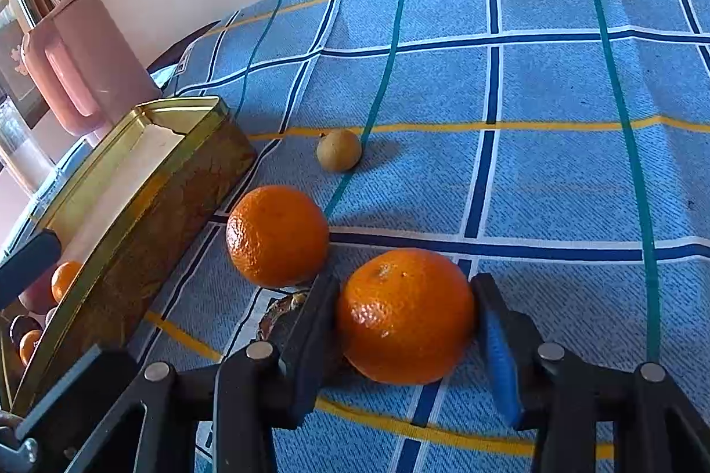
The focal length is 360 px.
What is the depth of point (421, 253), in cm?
11.0
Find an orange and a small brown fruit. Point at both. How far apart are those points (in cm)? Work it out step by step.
Orange: pixel (407, 316), depth: about 9.2 cm
Small brown fruit: pixel (338, 151), depth: about 19.4 cm
Offset across the image: about 6.6 cm
Depth offset = 19.4 - 9.2 = 10.2 cm
Distance = sqrt(offset across the image^2 + depth offset^2) = sqrt(6.6^2 + 10.2^2) = 12.1 cm
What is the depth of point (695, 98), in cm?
15.5
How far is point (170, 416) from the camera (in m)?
0.050
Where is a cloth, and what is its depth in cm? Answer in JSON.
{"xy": [572, 197], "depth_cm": 14.9}
